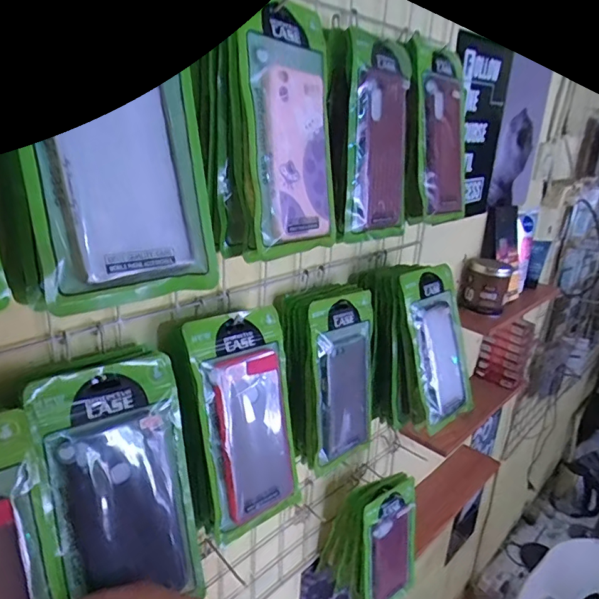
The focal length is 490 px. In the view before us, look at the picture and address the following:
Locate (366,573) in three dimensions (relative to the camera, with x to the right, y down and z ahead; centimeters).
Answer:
(10.4, 42.4, 75.8)

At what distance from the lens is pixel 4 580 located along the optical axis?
1.031 ft

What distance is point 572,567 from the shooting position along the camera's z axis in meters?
1.12

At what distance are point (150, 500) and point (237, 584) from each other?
1.248ft

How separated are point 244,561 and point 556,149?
96.5 cm

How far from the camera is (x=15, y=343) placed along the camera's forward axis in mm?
385

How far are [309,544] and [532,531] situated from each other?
172.7 centimetres

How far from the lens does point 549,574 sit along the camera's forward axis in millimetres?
1150

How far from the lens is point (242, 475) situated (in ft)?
1.54

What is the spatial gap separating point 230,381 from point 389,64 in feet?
1.17

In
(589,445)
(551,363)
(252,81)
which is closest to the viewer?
(252,81)

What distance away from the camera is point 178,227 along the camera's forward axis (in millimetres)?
320

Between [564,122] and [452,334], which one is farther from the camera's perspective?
[564,122]

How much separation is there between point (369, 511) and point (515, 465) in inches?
62.30

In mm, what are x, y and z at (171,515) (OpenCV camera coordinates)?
(-106, 178, 405)

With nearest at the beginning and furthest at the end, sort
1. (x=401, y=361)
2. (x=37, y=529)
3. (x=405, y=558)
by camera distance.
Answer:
1. (x=37, y=529)
2. (x=401, y=361)
3. (x=405, y=558)

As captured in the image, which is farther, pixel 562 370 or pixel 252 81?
pixel 562 370

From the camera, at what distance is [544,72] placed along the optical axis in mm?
829

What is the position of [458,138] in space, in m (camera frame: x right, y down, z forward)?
(0.195, -0.196, 0.598)

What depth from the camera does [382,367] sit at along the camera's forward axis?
66.0 cm

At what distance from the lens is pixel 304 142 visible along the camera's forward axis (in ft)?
1.38

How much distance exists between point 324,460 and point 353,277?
9.74 inches
